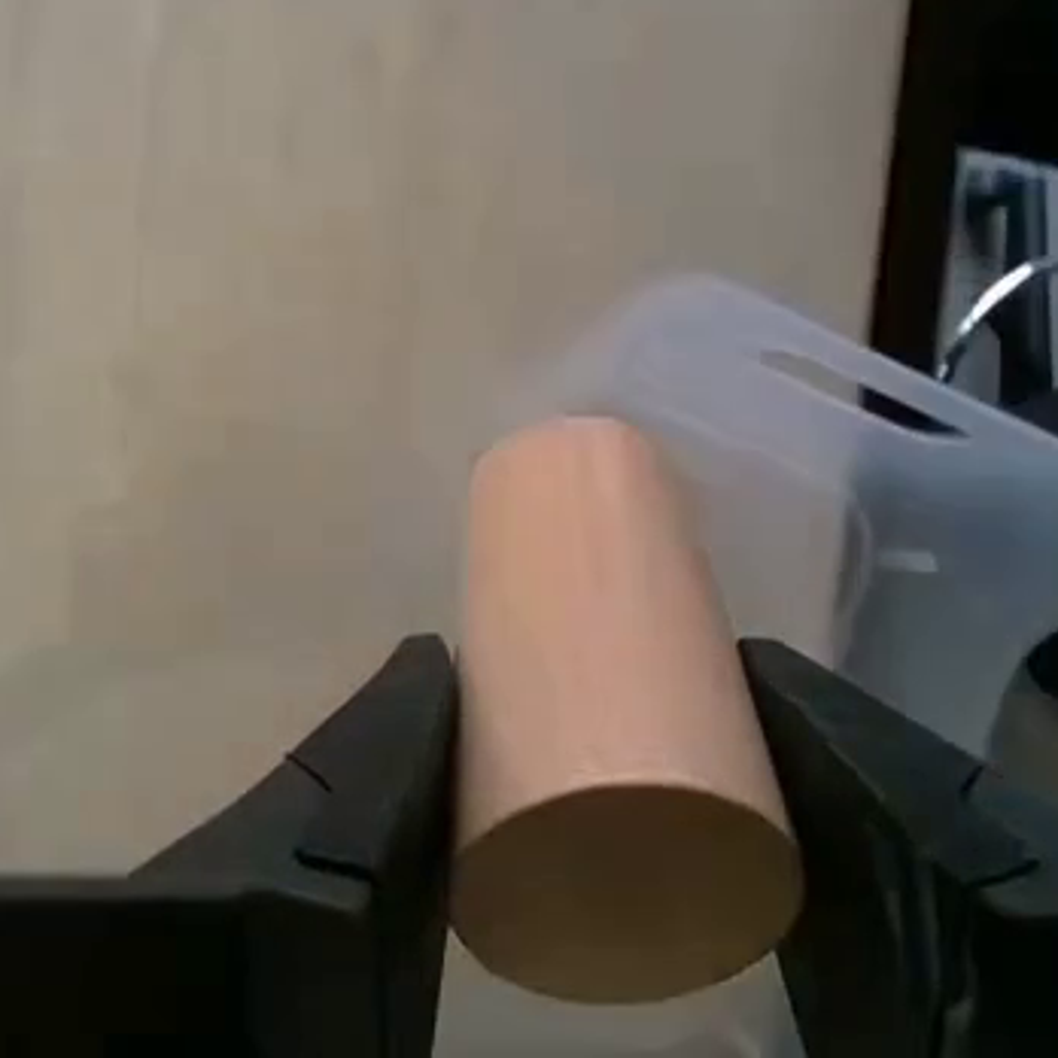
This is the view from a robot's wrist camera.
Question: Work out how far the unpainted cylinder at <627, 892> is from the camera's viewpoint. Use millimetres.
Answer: 79 mm

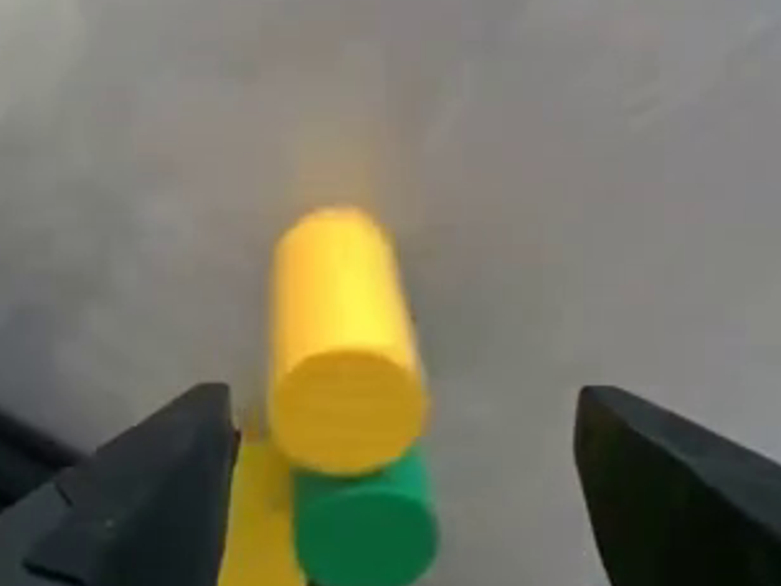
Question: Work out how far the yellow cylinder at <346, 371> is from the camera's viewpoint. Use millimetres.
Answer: 152 mm

